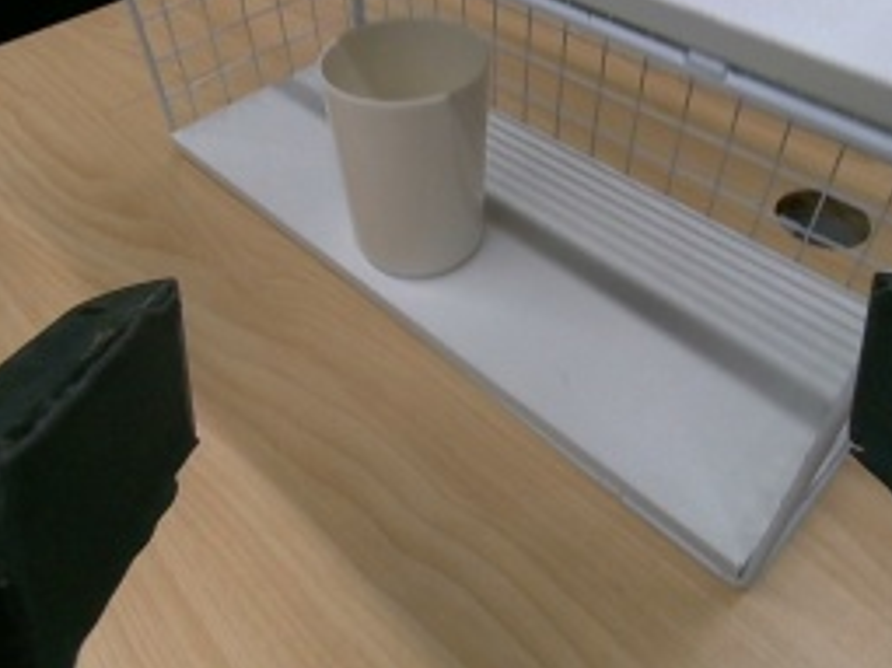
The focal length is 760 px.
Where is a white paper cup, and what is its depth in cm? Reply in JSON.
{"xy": [404, 68], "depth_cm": 35.4}
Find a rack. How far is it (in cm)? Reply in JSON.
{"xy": [799, 22], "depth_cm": 17.0}
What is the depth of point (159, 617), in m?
0.268
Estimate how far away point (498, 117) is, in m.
0.461
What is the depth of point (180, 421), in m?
0.087
